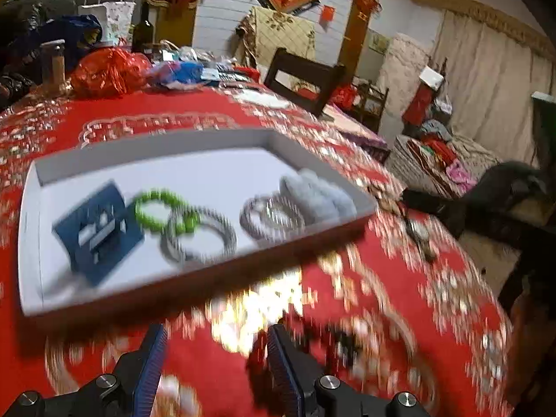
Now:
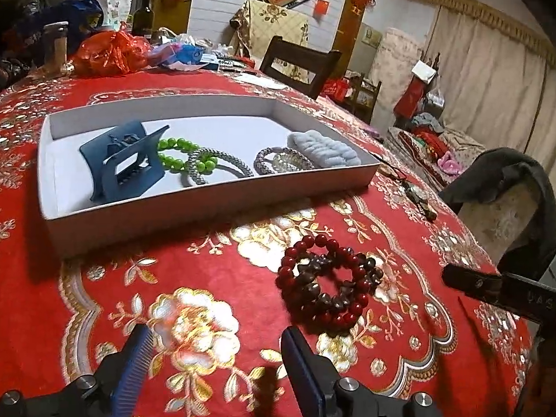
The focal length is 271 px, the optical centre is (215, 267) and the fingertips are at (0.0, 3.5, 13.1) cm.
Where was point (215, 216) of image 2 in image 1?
[191, 290]
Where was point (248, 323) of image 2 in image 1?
[212, 409]
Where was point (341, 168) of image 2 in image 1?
[332, 223]
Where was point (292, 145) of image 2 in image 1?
[284, 190]
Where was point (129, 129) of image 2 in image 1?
[105, 198]
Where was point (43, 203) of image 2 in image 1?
[21, 289]
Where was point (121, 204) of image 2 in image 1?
[92, 295]
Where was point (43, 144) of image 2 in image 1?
[27, 201]
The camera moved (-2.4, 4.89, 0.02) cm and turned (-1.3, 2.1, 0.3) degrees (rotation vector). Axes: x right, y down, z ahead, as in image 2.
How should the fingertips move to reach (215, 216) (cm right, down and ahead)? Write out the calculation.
Same point in image 1: (191, 290)
Lens distortion: small
Corrected for the turn = (191, 290) rotated by (1.3, -2.1, -0.3) degrees = (181, 284)
Disparity in y = 284 − 216 = 68 px
Pixels from centre = 284 − 267 = 17 px
Depth = (focal length × move down − pixels from centre × move ahead) / disparity = (271 × 4.89 − 17 × 0.02) / 68 = (1325.19 − 0.34) / 68 = 1324.85 / 68 = 19.5 cm
Right of the camera = (x − centre x) × depth / focal length = (215 − 215) × 19.5 / 271 = 0.0 cm
Down from the camera = (y − centre y) × depth / focal length = (216 − 267) × 19.5 / 271 = -3.7 cm
From the fingertips = (right, down, depth) − fingertips = (0.0, -3.7, 19.5) − (0.0, 3.5, 13.1) = (0.0, -7.2, 6.4) cm
Between the fingers? no
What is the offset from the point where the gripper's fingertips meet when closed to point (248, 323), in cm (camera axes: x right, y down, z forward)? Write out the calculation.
Same point in image 1: (212, 409)
Lens distortion: too large to triangulate
Estimated depth ≈ 14.3 cm
Right of the camera = (x − centre x) × depth / focal length = (248 − 215) × 14.3 / 271 = 1.7 cm
Down from the camera = (y − centre y) × depth / focal length = (323 − 267) × 14.3 / 271 = 3.0 cm
From the fingertips = (right, down, depth) − fingertips = (1.7, 3.0, 14.3) − (0.0, 3.5, 13.1) = (1.7, -0.5, 1.2) cm
Between the fingers? maybe
